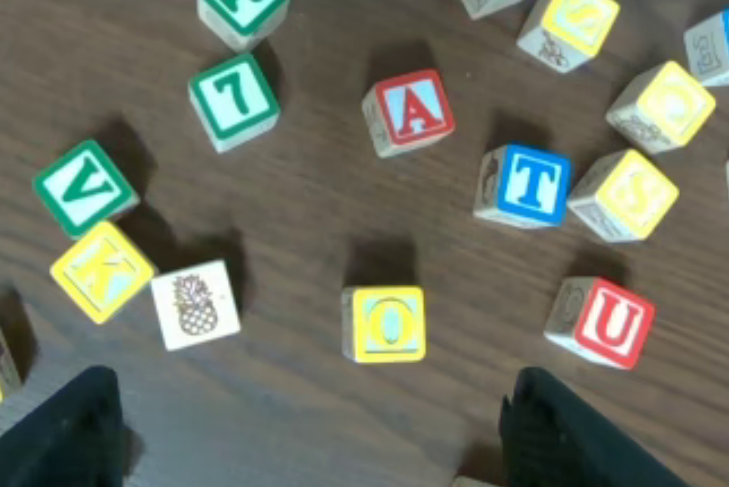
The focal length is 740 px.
Input: Suppose the frame were flipped horizontally; would the yellow-faced cube seen at (662, 107) then be rightward of the yellow cube seen at (105, 270)?
Output: no
Input: The arm nudges the yellow cube seen at (105, 270) directly toward the yellow-faced cube seen at (662, 107). In which image direction does the yellow cube seen at (105, 270) move, left or right?
Output: right
